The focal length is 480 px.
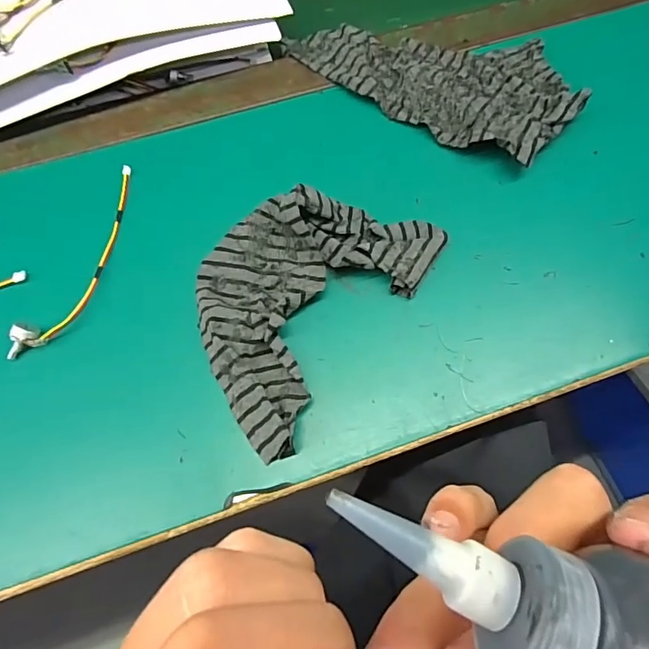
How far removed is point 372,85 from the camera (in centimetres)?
39.7

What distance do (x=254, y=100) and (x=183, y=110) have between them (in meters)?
0.062

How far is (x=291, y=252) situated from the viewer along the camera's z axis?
1.145 feet

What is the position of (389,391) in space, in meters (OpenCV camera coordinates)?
(0.043, 0.043, 0.314)

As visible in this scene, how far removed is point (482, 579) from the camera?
0.105 m

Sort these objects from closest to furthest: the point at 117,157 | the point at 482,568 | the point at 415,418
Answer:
the point at 482,568 < the point at 415,418 < the point at 117,157

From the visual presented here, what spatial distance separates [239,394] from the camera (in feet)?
1.030

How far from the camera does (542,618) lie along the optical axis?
9.8 cm

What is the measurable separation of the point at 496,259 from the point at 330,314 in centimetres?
12.9

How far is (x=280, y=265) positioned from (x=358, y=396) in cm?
10.8

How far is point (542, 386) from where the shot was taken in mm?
311

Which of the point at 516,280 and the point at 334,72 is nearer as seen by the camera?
the point at 516,280

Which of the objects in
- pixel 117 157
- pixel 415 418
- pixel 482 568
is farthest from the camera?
pixel 117 157

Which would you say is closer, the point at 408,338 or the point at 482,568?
the point at 482,568

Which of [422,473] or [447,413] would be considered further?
[422,473]

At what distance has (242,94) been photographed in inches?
16.26

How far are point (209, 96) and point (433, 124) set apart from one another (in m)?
0.197

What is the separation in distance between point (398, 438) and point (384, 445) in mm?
10

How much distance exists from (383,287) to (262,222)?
0.102m

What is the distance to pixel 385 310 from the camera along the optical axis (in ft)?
1.094

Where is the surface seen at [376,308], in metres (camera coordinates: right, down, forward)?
(0.037, -0.012, 0.334)

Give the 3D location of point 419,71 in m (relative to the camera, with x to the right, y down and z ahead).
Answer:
(0.082, -0.217, 0.390)

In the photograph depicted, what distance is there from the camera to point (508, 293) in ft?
1.086
